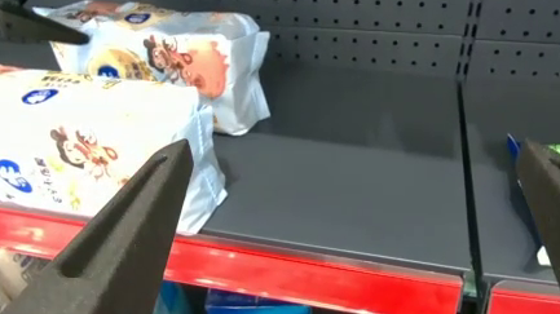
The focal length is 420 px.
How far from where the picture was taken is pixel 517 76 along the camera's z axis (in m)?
0.483

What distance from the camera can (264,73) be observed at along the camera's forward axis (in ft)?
1.787

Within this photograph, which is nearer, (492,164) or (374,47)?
(492,164)

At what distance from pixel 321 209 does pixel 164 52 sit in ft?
0.669

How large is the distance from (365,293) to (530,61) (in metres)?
0.351

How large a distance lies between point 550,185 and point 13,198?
1.273ft

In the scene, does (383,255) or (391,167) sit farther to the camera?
(391,167)

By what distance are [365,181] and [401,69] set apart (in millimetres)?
207

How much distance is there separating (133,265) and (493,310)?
286 millimetres

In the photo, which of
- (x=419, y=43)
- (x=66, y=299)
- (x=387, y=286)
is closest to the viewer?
(x=66, y=299)

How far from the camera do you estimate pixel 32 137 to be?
1.024 feet

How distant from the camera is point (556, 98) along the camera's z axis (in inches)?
17.79

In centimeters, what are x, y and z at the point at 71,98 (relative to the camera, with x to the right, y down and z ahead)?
(-14.5, -4.1, 31.3)

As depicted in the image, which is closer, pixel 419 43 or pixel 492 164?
pixel 492 164

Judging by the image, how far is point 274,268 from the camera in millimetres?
326

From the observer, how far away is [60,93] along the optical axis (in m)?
0.318

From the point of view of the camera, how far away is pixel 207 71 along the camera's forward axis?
0.400 m

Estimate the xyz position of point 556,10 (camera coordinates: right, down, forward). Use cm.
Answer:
(29.9, -15.8, 43.1)

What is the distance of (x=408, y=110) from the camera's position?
1.513 feet

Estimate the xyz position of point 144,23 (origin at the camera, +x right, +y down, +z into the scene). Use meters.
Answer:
(-0.126, -0.125, 0.413)

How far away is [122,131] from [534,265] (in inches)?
12.11

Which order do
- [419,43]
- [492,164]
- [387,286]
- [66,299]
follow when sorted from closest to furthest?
[66,299] → [387,286] → [492,164] → [419,43]

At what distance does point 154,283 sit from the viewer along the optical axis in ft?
0.322
